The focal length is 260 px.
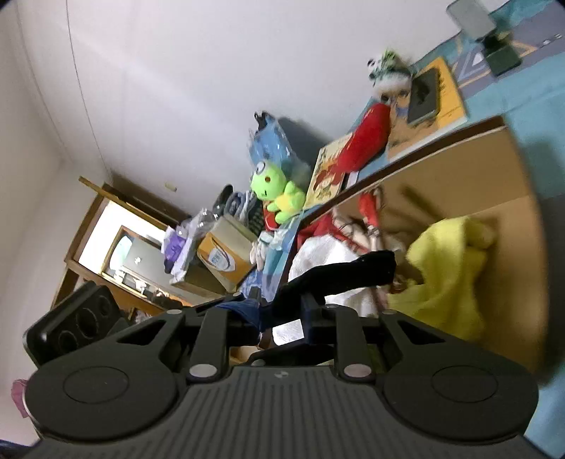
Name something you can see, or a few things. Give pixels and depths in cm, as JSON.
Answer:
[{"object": "green frog plush", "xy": [279, 191], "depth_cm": 71.8}, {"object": "box", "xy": [459, 170], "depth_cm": 21.7}, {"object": "yellow plush", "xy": [452, 268], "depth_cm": 19.6}]

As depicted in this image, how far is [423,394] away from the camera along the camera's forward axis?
45 millimetres

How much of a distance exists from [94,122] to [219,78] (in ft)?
3.350

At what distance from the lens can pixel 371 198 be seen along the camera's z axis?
0.266 m

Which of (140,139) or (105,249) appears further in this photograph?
(105,249)

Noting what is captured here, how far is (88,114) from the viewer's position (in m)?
1.081

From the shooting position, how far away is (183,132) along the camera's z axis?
1016mm

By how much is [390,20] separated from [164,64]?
0.705m

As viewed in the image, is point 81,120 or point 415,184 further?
point 81,120

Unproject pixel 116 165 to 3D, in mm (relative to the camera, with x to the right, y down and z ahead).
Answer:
(-1220, -481, 1588)

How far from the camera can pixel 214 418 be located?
0.137ft

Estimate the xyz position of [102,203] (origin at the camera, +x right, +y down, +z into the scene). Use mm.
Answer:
(-1752, -264, 2091)

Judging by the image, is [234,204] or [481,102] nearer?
[481,102]

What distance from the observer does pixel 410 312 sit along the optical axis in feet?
0.717

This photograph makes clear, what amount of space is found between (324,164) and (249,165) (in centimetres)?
49.0

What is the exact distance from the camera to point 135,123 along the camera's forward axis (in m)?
1.054

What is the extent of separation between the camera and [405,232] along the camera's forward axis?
332 millimetres

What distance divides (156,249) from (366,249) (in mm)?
3605
